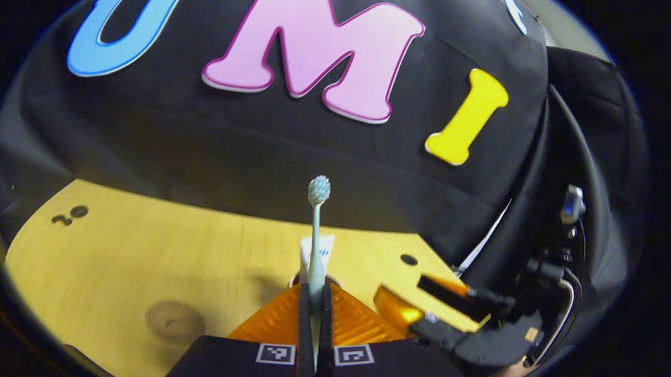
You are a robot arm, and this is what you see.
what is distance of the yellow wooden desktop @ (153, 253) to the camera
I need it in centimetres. Approximately 28.6 centimetres.
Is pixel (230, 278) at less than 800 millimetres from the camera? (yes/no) Yes.
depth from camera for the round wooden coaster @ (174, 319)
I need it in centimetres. It's 19.7 centimetres away.
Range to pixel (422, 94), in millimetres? About 420 millimetres from the camera.
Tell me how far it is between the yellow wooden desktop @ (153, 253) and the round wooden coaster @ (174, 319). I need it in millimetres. Close to 159 millimetres.
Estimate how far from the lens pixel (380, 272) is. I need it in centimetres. Maybe 48.0 centimetres.
